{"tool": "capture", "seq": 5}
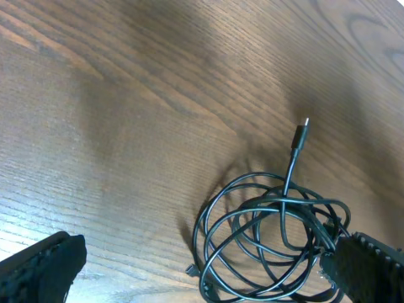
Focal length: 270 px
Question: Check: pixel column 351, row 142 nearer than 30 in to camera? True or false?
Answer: true

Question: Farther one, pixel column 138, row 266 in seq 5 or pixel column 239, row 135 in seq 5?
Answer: pixel column 239, row 135 in seq 5

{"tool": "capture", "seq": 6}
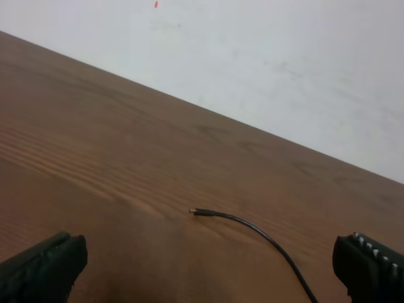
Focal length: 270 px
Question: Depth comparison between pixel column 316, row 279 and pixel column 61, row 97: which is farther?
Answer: pixel column 61, row 97

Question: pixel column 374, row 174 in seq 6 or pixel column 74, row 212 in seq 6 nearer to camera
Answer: pixel column 74, row 212 in seq 6

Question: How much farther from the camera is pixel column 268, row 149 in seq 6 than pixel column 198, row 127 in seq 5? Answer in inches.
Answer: 9.2

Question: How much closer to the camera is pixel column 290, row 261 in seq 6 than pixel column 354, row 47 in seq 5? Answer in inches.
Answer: 4.0

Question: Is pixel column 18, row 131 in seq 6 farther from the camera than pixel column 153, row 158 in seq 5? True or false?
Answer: true

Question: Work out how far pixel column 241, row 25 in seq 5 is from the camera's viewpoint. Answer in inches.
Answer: 13.4

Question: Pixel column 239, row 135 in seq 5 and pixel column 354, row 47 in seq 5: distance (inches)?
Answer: 10.2

